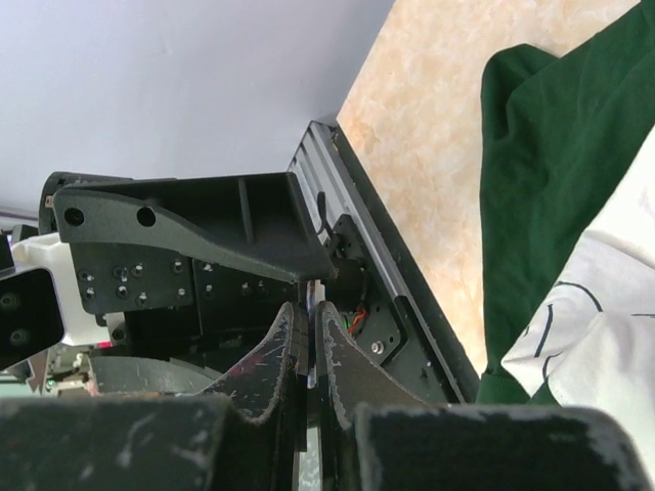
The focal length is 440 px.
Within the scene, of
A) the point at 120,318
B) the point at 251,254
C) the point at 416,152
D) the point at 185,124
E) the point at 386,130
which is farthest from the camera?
the point at 185,124

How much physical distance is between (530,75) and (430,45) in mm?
166

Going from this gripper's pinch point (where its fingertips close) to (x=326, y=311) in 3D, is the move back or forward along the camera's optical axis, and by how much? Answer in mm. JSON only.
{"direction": "back", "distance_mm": 21}

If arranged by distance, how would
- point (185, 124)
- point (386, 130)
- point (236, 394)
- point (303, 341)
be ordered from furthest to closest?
point (185, 124) > point (386, 130) > point (303, 341) > point (236, 394)

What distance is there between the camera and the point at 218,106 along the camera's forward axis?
650mm

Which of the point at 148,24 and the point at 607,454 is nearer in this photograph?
the point at 607,454

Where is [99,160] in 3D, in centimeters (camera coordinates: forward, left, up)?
(65.7, 34.1, 12.8)

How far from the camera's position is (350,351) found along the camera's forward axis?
0.321ft

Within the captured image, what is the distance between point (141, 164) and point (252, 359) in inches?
26.14

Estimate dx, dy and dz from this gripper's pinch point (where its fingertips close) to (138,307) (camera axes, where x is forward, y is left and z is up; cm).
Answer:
(5.6, 8.3, -0.7)

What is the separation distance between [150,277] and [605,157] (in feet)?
0.905

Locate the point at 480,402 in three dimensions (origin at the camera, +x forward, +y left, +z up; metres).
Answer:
(0.324, -0.112, -0.115)

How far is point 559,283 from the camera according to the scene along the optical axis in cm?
26.8

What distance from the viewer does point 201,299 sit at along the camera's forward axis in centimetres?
21.0

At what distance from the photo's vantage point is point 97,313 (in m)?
0.203

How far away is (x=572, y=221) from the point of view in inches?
11.83

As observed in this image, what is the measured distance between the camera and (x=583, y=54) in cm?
30.2

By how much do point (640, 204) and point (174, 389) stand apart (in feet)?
0.891

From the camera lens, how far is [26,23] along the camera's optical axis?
20.03 inches

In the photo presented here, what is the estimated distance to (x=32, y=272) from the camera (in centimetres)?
19.7

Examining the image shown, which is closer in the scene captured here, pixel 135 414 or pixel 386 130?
pixel 135 414

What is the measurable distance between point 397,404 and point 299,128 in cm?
68.1

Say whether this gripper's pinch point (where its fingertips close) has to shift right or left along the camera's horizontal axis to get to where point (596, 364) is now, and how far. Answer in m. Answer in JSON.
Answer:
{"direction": "right", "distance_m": 0.105}

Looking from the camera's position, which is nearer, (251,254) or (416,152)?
(251,254)

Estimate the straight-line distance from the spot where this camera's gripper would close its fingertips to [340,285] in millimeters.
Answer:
337

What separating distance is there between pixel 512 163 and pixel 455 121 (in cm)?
11.0

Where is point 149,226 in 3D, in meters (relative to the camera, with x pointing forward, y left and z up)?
(0.171, 0.069, 0.007)
